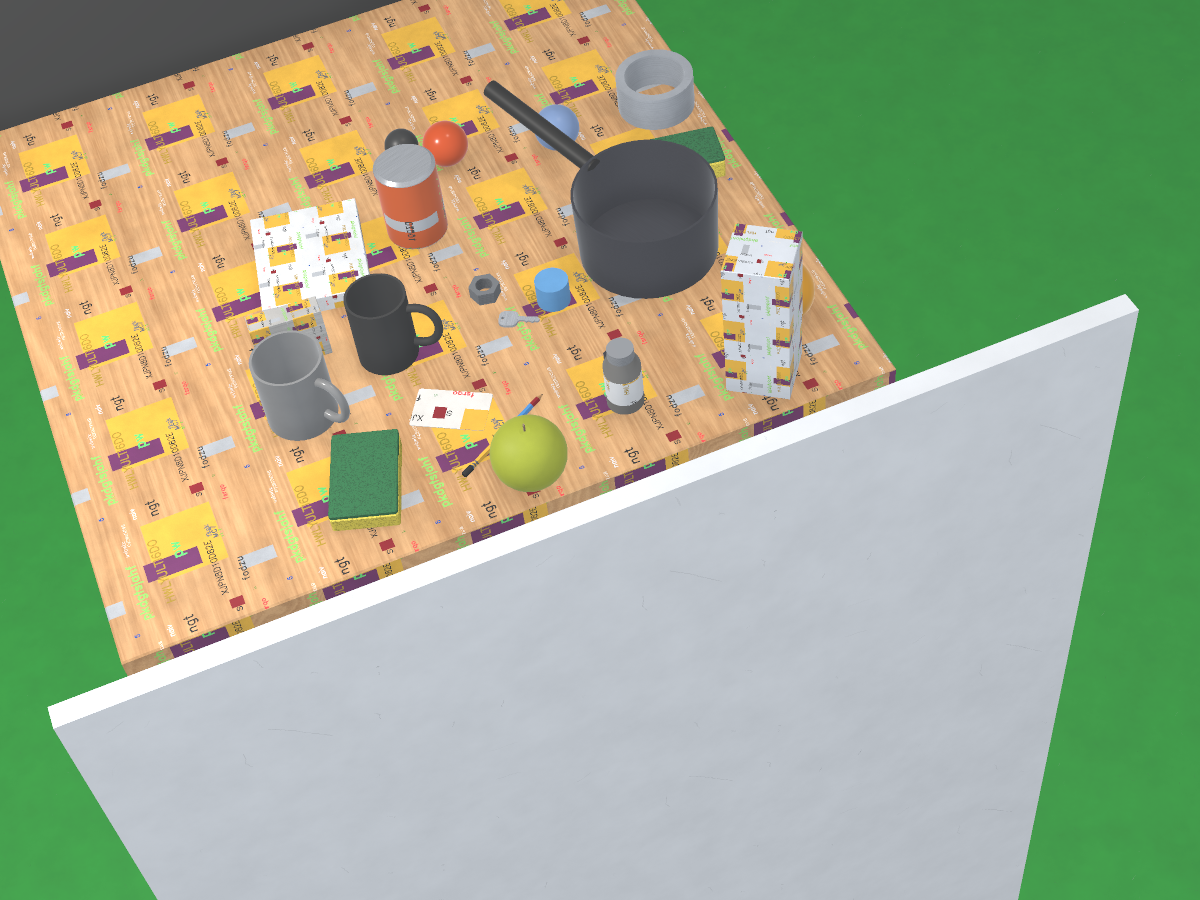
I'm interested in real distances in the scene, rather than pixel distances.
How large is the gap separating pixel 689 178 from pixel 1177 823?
116.3 cm

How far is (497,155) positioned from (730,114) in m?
1.336

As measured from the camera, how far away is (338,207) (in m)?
2.301

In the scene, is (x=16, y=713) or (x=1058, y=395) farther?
(x=16, y=713)

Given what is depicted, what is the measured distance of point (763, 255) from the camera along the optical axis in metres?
1.958

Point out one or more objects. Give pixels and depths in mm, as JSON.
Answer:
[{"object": "box", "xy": [309, 254], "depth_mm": 2255}, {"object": "key", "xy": [514, 319], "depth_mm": 2188}]

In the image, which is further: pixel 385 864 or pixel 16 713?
pixel 16 713

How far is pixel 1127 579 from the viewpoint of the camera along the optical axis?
9.483 feet

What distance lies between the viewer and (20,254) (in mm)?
2330

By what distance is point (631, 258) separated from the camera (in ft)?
7.034

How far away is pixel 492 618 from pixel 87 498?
75.8cm

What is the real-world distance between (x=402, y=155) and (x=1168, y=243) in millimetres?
1649

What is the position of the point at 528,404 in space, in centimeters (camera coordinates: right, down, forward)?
(-8.0, -5.1, 210.2)

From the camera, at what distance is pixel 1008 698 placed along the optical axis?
6.464ft

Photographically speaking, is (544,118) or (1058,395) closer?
(1058,395)

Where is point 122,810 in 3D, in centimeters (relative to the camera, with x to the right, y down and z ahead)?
(-37.6, 28.4, 148.7)

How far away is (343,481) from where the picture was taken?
203.0 cm

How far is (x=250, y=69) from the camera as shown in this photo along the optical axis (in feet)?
8.254
